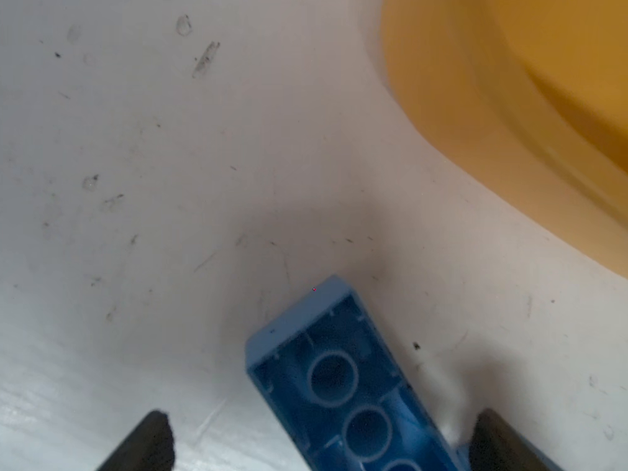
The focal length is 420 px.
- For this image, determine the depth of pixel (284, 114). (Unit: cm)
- Relative to the camera, pixel (284, 114) sits at a depth of 12 centimetres.
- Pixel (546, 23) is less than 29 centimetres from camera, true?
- Yes
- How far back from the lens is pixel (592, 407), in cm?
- The z-distance from the camera to pixel (592, 407) is 15 centimetres.
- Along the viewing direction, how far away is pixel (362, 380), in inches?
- Along the camera's viewing axis, pixel (362, 380) is 4 inches out.
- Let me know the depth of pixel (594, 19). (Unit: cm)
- The estimated depth of pixel (594, 19) from the camera is 13 centimetres.
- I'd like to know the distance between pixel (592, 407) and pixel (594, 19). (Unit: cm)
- The Euclidean distance from pixel (592, 407) to pixel (594, 19) measures 12 centimetres.
